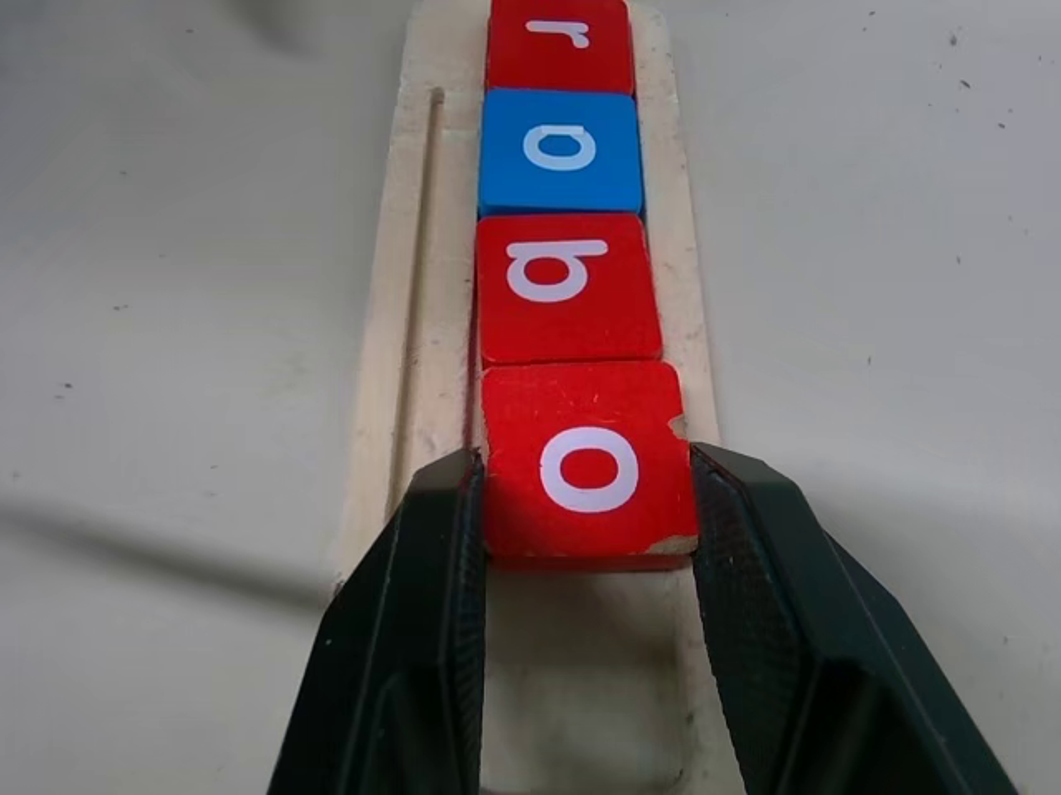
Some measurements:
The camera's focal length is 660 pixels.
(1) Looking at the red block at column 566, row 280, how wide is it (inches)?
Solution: ~1.2 inches
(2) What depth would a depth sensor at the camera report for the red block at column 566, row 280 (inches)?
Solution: ~4.4 inches
